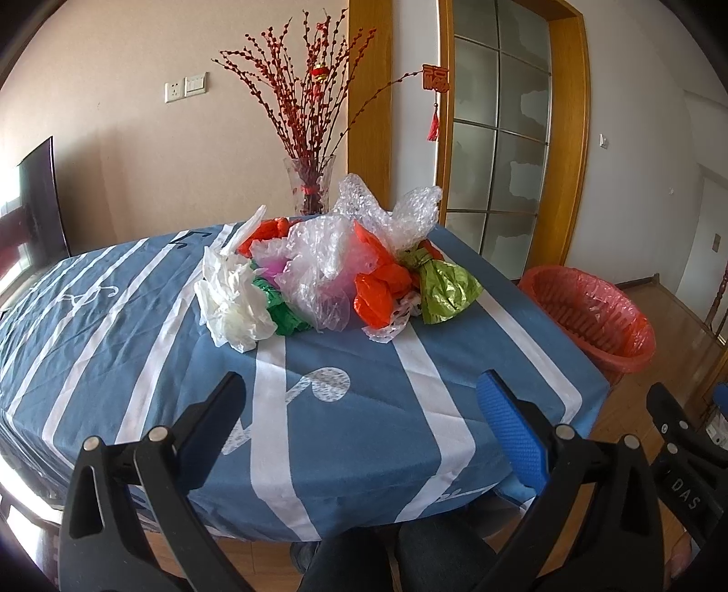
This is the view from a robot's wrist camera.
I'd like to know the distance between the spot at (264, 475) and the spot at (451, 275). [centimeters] ~25.6 centimeters
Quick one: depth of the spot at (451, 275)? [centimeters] ~29.0 centimeters
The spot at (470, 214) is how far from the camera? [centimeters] ~150.0 centimeters
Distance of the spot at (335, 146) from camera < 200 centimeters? yes
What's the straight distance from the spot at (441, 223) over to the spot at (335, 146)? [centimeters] ~54.5 centimeters
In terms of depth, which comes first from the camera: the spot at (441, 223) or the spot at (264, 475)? the spot at (264, 475)
